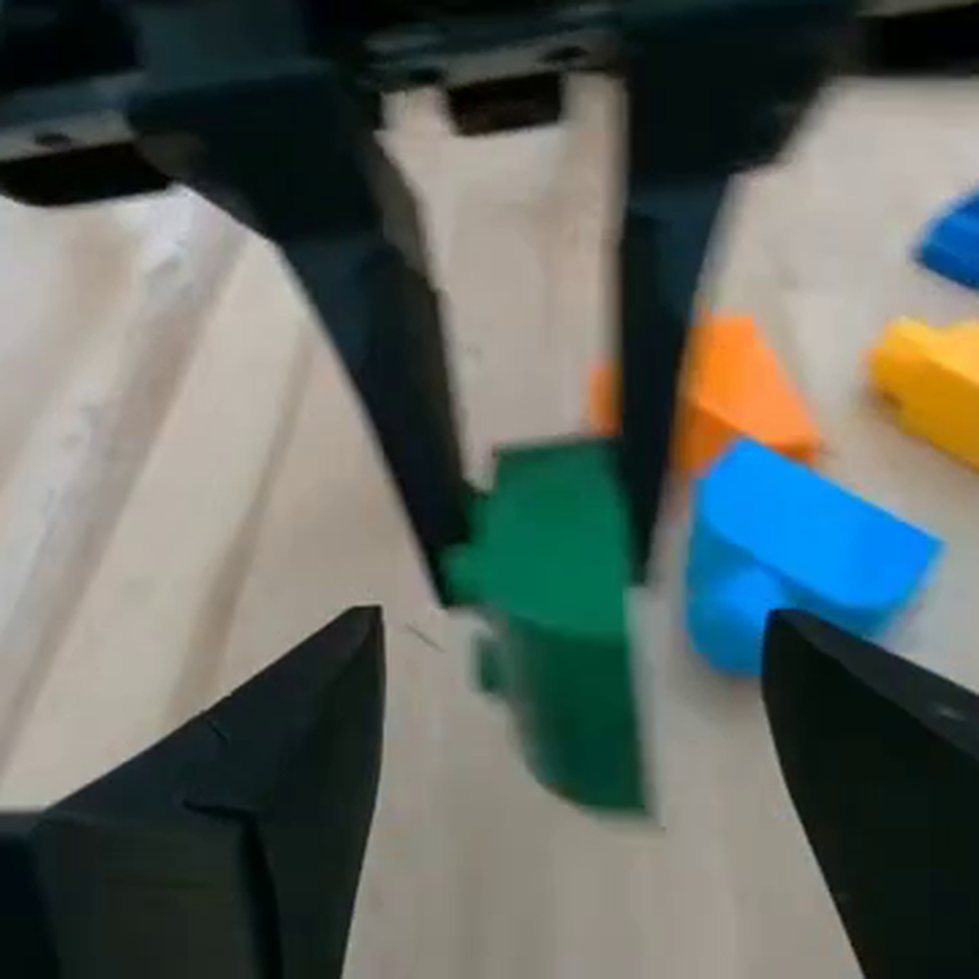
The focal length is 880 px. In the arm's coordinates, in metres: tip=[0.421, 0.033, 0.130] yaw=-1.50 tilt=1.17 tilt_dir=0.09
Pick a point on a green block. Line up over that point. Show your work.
Green block: pixel (542, 567)
Where the gripper would land: (580, 644)
Gap right in the picture ≈ -0.004 m
Gap up in the picture ≈ 0.009 m
Picture right, in the arm's axes = (cos(yaw), sin(yaw)) = (cos(-1.50), sin(-1.50)) = (0.071, -0.997)
Picture up, in the arm's axes = (-sin(yaw), cos(yaw)) = (0.997, 0.071)
Move = gap right × picture right + gap up × picture up = -0.004 × (0.071, -0.997) + 0.009 × (0.997, 0.071) = (0.009, 0.005) m
Goal = tip + move = (0.421, 0.033) + (0.009, 0.005) = (0.430, 0.038) m
Distance to move = √(0.009² + 0.005²) = 0.010 m
Lined up before the move (within 0.02 m)? 0.010 < 0.02, so yes
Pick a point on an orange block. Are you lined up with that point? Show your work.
Orange block: pixel (743, 398)
Where the gripper would land: (580, 644)
Gap right in the picture ≈ 0.063 m
Gap up in the picture ≈ 0.152 m
Picture right, in the arm's axes = (cos(yaw), sin(yaw)) = (cos(-1.50), sin(-1.50)) = (0.071, -0.997)
Picture up, in the arm's axes = (-sin(yaw), cos(yaw)) = (0.997, 0.071)
Move = gap right × picture right + gap up × picture up = 0.063 × (0.071, -0.997) + 0.152 × (0.997, 0.071) = (0.156, -0.052) m
Goal = tip + move = (0.421, 0.033) + (0.156, -0.052) = (0.577, -0.019) m
Distance to move = √(0.156² + (-0.052)²) = 0.164 m
Lined up (within 0.02 m)? 0.164 ≥ 0.02, so no
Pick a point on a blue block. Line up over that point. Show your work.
Blue block: pixel (798, 545)
Where the gripper would land: (580, 644)
Gap right in the picture ≈ 0.066 m
Gap up in the picture ≈ 0.092 m
Picture right, in the arm's axes = (cos(yaw), sin(yaw)) = (cos(-1.50), sin(-1.50)) = (0.071, -0.997)
Picture up, in the arm's axes = (-sin(yaw), cos(yaw)) = (0.997, 0.071)
Move = gap right × picture right + gap up × picture up = 0.066 × (0.071, -0.997) + 0.092 × (0.997, 0.071) = (0.096, -0.059) m
Goal = tip + move = (0.421, 0.033) + (0.096, -0.059) = (0.517, -0.026) m
Distance to move = √(0.096² + (-0.059)²) = 0.113 m
Lined up before the move (within 0.02 m)? 0.113 ≥ 0.02, so no
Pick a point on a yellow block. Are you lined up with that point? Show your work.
Yellow block: pixel (972, 382)
Where the gripper would land: (580, 644)
Gap right in the picture ≈ 0.136 m
Gap up in the picture ≈ 0.158 m
Picture right, in the arm's axes = (cos(yaw), sin(yaw)) = (cos(-1.50), sin(-1.50)) = (0.071, -0.997)
Picture up, in the arm's axes = (-sin(yaw), cos(yaw)) = (0.997, 0.071)
Move = gap right × picture right + gap up × picture up = 0.136 × (0.071, -0.997) + 0.158 × (0.997, 0.071) = (0.167, -0.124) m
Goal = tip + move = (0.421, 0.033) + (0.167, -0.124) = (0.588, -0.091) m
Distance to move = √(0.167² + (-0.124)²) = 0.208 m
Lined up (within 0.02 m)? 0.208 ≥ 0.02, so no
